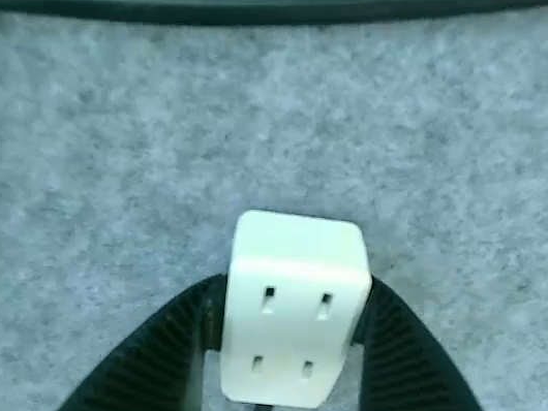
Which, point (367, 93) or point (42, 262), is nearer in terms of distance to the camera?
point (367, 93)

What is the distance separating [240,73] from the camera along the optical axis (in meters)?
0.116

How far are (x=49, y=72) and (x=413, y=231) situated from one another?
10.6cm

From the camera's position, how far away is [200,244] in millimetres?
141

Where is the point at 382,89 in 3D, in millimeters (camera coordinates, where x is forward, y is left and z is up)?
(117, -27, 29)

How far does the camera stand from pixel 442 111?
119 millimetres

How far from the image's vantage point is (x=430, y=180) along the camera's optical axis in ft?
0.420

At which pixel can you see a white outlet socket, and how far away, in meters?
(296, 304), 0.112 meters

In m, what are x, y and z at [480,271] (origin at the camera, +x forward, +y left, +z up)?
(0.142, -0.063, -0.020)

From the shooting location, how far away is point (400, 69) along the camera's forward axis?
114 mm

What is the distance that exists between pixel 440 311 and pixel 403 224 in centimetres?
3.6

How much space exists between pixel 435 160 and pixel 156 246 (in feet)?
0.277

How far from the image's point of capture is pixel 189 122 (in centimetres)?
12.2

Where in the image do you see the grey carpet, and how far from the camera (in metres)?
(100, 144), 0.126 metres

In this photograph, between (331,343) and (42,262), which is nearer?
(331,343)

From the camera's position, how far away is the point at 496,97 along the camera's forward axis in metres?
0.116

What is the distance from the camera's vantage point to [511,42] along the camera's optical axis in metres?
0.110

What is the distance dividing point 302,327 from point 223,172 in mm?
47
